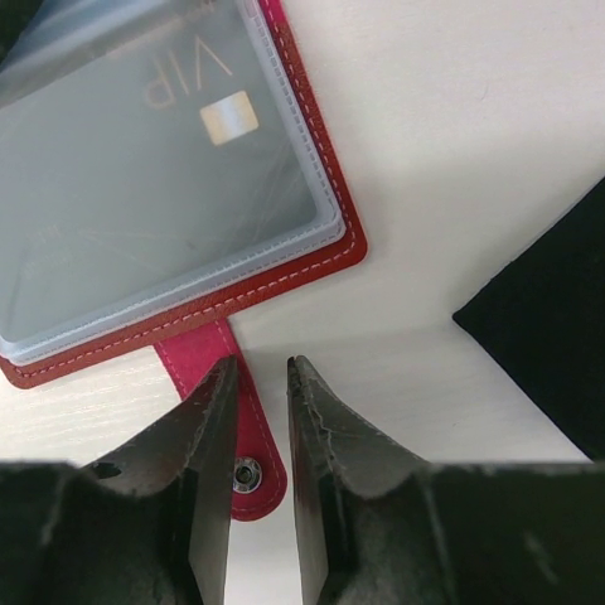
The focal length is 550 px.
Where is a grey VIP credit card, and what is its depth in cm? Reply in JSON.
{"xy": [130, 189], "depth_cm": 12.3}
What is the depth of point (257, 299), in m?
0.139
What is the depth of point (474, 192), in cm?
13.5
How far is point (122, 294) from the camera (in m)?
0.133
